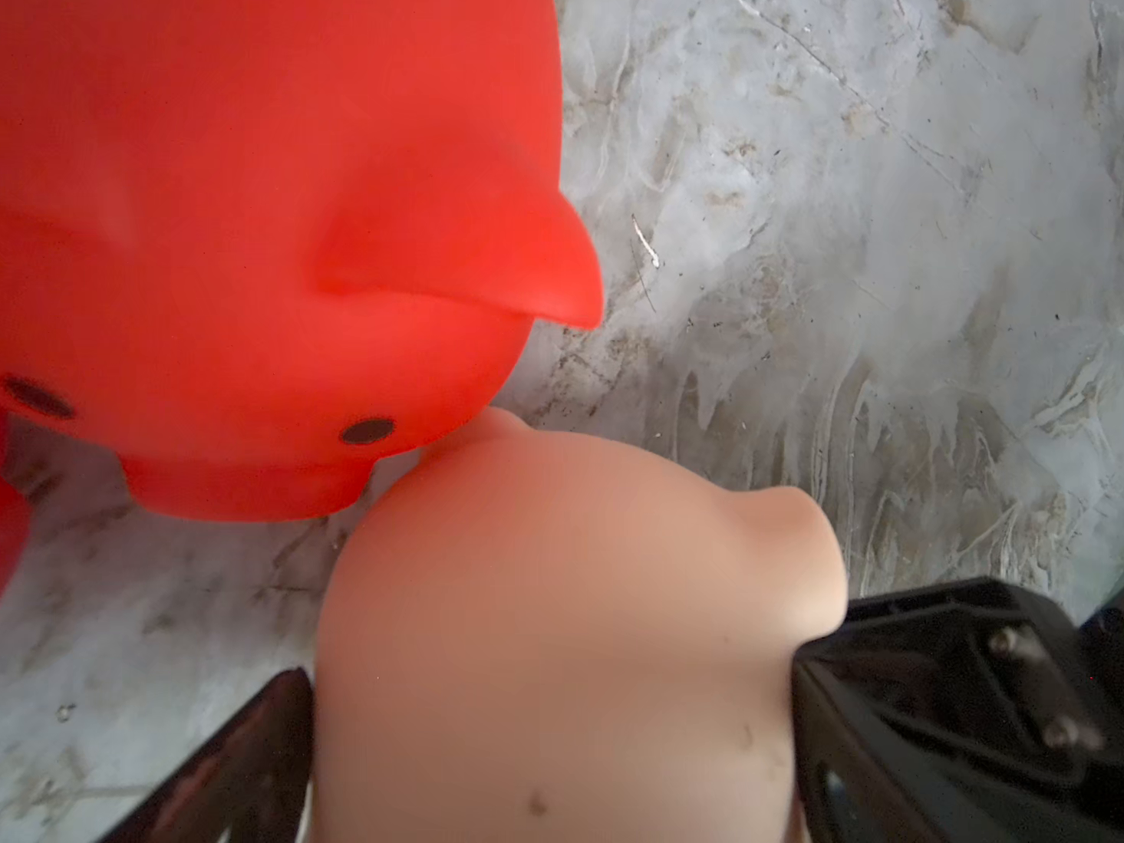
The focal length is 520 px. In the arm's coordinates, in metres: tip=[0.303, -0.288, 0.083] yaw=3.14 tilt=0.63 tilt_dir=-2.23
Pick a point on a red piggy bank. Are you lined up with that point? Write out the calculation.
Red piggy bank: pixel (198, 202)
Going straight down, the gripper lands at: (555, 693)
Error right in the image ≈ -0.050 m
Error up in the image ≈ 0.069 m
Image right, in the arm's axes = (cos(yaw), sin(yaw)) = (cos(3.14), sin(3.14)) = (-1.000, 0.002)
Image up, in the arm's axes = (-sin(yaw), cos(yaw)) = (-0.002, -1.000)
Move = error right × image right + error up × image up = -0.050 × (-1.000, 0.002) + 0.069 × (-0.002, -1.000) = (0.050, -0.069) m
Target = tip + move = (0.303, -0.288) + (0.050, -0.069) = (0.353, -0.357) m
Length of the move = √(0.050² + (-0.069)²) = 0.085 m
Lined up (within 0.02 m)? 0.085 ≥ 0.02, so no
